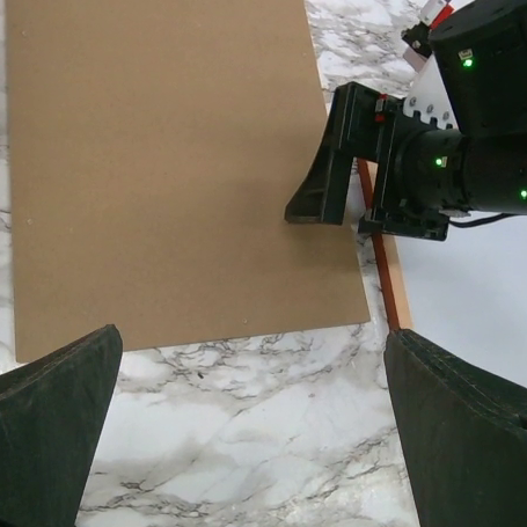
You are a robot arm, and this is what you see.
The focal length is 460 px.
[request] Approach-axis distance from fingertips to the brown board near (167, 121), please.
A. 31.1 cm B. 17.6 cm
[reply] A. 31.1 cm
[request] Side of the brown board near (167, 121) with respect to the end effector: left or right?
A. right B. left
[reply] B. left
